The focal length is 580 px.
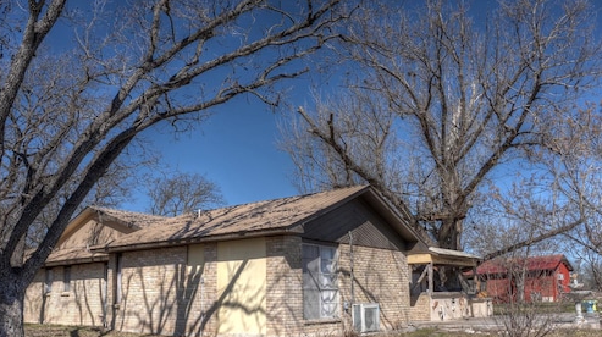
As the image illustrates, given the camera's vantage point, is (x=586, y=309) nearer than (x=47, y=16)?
No

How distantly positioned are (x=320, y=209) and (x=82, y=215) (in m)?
14.0

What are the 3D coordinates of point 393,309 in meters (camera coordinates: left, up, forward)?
(-2.71, -4.11, 16.66)

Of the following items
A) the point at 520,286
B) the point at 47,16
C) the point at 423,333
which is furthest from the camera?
the point at 423,333

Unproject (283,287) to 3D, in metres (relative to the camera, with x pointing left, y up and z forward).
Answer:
(0.39, -2.76, 13.34)

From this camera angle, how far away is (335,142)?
21346 millimetres

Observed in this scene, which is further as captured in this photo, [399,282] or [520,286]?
[399,282]

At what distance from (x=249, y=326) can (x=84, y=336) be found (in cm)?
530

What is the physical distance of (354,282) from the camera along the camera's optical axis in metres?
15.5

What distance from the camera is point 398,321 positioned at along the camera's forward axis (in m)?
16.7

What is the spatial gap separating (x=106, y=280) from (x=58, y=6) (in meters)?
12.2

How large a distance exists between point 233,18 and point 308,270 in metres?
6.40

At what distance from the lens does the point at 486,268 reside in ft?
82.4

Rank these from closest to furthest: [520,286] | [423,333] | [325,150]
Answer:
1. [520,286]
2. [423,333]
3. [325,150]

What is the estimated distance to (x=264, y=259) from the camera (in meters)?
13.7

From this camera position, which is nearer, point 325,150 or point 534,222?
point 534,222

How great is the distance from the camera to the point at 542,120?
72.8 ft

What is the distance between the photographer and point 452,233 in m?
24.9

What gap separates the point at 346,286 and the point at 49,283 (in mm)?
13462

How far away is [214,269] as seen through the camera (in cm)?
1489

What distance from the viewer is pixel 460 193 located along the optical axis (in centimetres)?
2406

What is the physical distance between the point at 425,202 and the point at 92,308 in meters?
14.2

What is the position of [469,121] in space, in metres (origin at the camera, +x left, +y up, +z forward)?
(-7.11, 1.98, 24.14)
